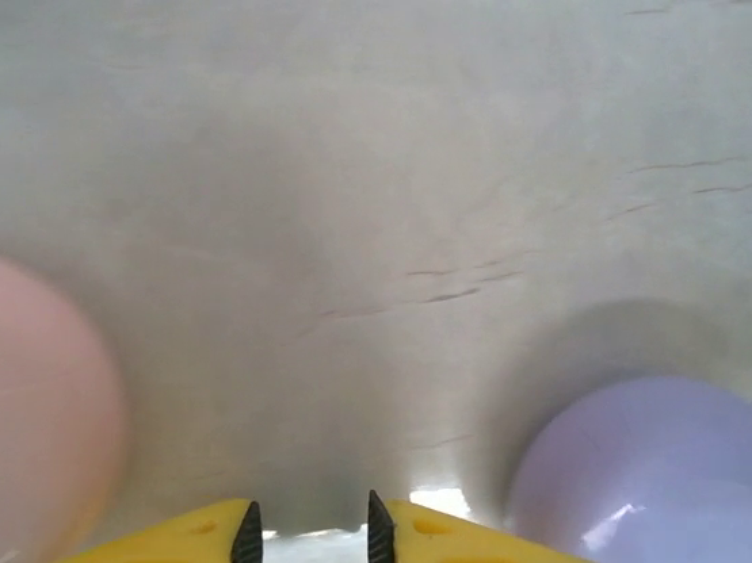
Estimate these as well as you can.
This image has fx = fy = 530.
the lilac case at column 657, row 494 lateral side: Right
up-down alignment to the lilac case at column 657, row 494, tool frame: Up by 1 centimetre
